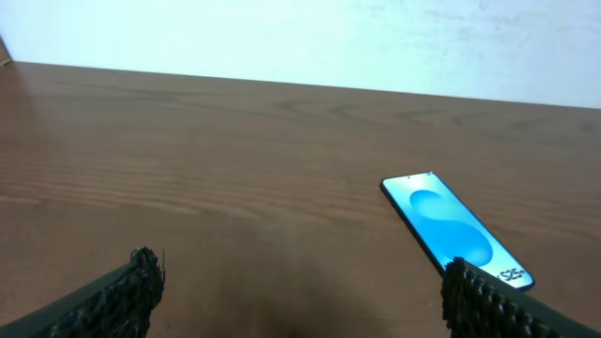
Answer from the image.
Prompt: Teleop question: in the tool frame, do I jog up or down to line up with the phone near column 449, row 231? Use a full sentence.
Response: To aim directly at the phone near column 449, row 231, the end effector must shift, in its own frame, down.

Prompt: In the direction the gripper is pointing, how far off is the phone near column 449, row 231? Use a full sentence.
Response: Projected onto the approach axis, the distance from the fingertips to the phone near column 449, row 231 comes to 17.2 cm.

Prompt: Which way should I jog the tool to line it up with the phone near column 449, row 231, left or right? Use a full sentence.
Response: Horizontally, the phone near column 449, row 231 is offset from the gripper to the right.

